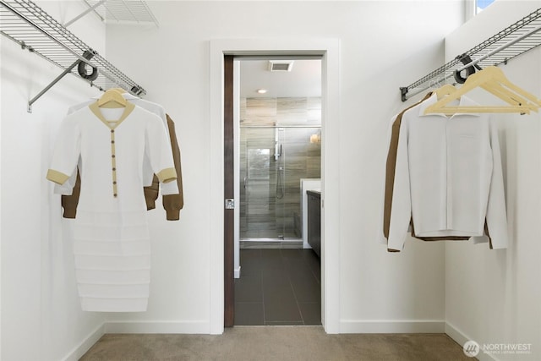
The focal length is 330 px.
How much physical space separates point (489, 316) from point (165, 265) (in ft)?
7.02

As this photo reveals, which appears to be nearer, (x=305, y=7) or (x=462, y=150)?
(x=462, y=150)

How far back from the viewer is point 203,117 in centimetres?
240

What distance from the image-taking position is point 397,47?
240 centimetres

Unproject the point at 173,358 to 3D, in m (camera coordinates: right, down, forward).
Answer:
(-0.61, 1.13, 2.07)

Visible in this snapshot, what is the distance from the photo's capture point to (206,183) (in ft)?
7.89

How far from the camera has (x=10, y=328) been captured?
150 cm

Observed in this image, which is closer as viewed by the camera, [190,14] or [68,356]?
[68,356]

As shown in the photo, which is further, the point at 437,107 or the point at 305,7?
the point at 305,7

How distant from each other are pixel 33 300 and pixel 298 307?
1.97 m

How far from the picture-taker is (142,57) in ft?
7.84

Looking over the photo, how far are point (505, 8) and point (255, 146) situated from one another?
4059 millimetres

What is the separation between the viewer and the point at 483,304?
6.55 feet

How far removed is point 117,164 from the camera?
154 centimetres

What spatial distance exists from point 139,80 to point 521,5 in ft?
7.80

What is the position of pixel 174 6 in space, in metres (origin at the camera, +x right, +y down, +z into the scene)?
(-0.70, -1.28, 2.39)

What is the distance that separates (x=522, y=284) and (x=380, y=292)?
915mm

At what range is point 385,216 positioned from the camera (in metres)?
1.79

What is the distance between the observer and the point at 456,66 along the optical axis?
2273 millimetres

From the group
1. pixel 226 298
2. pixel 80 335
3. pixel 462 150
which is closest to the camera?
pixel 462 150

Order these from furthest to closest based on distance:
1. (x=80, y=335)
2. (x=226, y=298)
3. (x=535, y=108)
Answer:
(x=226, y=298) → (x=80, y=335) → (x=535, y=108)

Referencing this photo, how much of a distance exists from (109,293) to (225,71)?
170 centimetres

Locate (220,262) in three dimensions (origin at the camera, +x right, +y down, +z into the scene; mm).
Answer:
(-368, 600, 2389)
